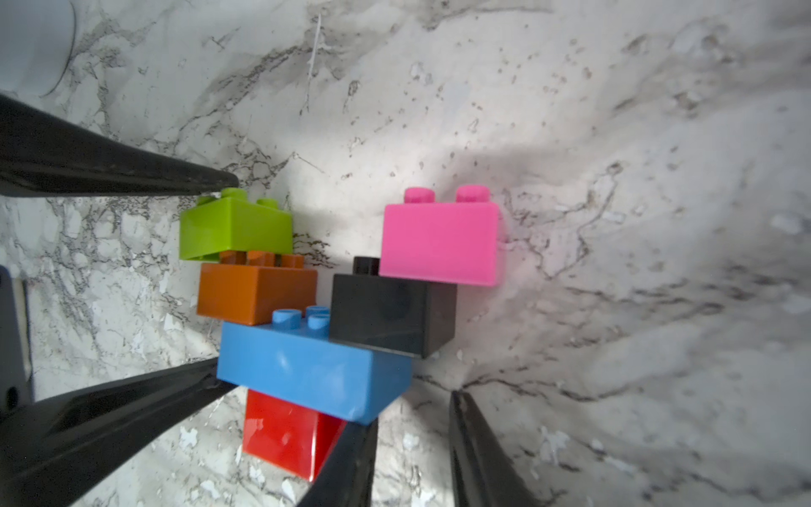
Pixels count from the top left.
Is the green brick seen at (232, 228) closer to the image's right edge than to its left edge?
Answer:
No.
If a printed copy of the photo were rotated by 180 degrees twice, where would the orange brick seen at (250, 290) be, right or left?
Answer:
Left.
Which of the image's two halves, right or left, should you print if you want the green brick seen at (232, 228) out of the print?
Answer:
Right.
